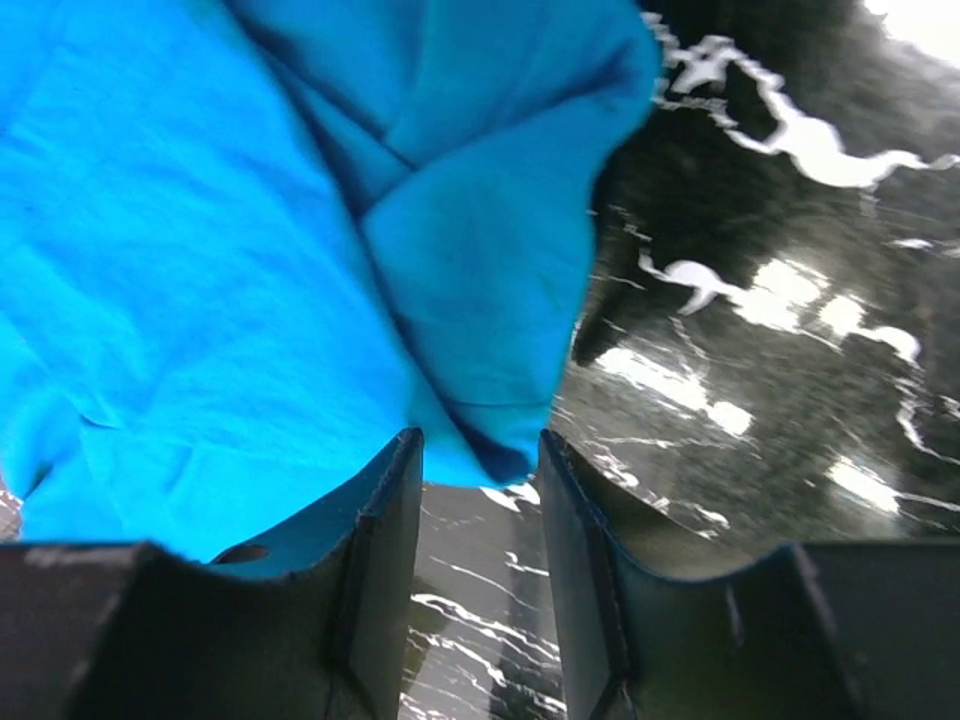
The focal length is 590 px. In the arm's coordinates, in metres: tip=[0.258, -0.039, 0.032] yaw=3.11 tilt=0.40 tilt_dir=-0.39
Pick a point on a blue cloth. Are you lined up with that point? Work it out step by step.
Blue cloth: at (294, 224)
Going straight down, the gripper lands at: (494, 414)
Offset right in the image ≈ -0.050 m
Offset up in the image ≈ 0.046 m
Image right, in the arm's axes = (cos(yaw), sin(yaw)) = (cos(3.11), sin(3.11)) = (-1.000, 0.032)
Image up, in the arm's axes = (-sin(yaw), cos(yaw)) = (-0.032, -1.000)
Move = offset right × image right + offset up × image up = -0.050 × (-1.000, 0.032) + 0.046 × (-0.032, -1.000) = (0.049, -0.048) m
Target = tip + move = (0.258, -0.039) + (0.049, -0.048) = (0.307, -0.087) m
Length of the move = √(0.049² + (-0.048)²) = 0.069 m
Lined up (within 0.02 m)? 0.069 ≥ 0.02, so no
